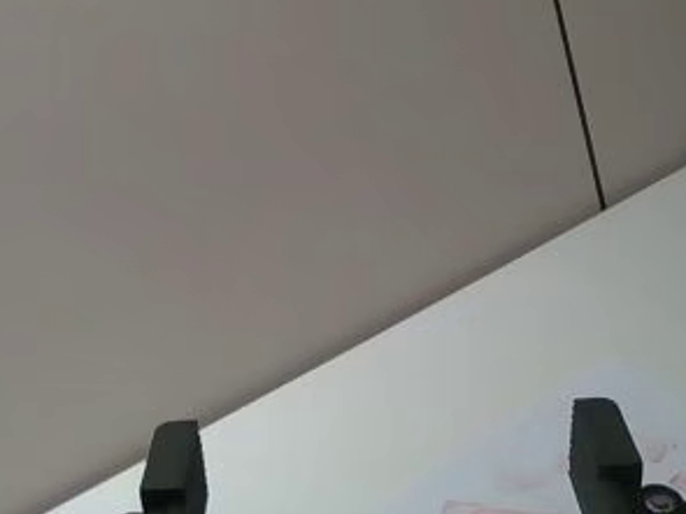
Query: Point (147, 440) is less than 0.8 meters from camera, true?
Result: Yes
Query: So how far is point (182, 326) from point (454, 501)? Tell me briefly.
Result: roughly 0.170 meters
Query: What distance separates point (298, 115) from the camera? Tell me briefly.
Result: Around 0.490 meters.
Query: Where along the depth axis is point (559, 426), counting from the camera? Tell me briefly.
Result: 0.426 meters from the camera.
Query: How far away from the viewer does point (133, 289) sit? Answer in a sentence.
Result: I'd estimate 0.470 meters.
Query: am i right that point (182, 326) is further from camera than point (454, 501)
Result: Yes
